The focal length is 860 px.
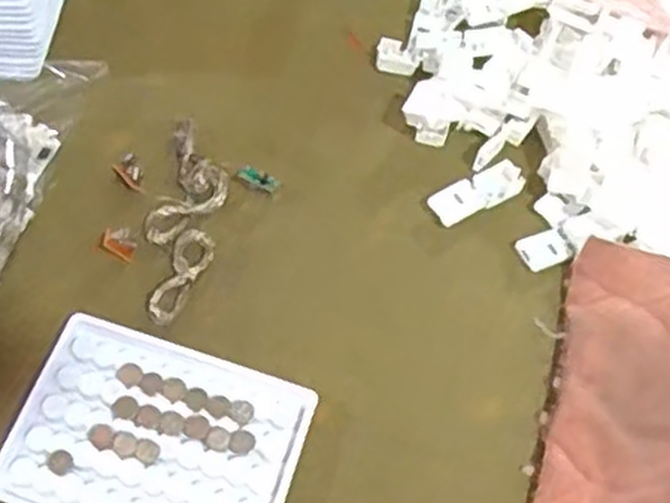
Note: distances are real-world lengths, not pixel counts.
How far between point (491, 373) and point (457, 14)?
0.240 m

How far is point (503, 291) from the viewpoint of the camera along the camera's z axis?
467mm

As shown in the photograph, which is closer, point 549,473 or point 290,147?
point 549,473

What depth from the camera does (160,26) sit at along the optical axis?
0.544m

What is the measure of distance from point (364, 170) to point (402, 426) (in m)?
0.153

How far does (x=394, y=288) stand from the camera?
1.523ft

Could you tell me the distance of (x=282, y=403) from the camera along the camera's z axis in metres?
0.412

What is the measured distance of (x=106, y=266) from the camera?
0.445 meters

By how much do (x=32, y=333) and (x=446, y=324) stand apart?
214mm

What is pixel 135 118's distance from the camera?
0.502 metres

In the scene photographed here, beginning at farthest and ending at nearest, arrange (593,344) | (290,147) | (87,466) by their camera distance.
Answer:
1. (290,147)
2. (593,344)
3. (87,466)

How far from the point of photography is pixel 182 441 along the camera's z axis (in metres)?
0.400

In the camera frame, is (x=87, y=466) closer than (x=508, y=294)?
Yes

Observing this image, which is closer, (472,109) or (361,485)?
(361,485)

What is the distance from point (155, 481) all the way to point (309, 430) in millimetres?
76

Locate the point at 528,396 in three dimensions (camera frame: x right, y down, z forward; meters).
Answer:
(0.096, 0.072, 0.437)

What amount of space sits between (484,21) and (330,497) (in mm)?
311

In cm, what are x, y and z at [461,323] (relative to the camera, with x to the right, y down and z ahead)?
(6.6, 3.7, 45.8)

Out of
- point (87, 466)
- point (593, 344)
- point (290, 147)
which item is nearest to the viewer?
point (87, 466)

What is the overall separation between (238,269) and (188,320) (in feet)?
0.129

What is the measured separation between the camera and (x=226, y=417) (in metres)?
0.406

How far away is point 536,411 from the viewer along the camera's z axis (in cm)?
43.3

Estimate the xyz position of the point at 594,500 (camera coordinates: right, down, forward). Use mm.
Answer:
(117, 112, 402)
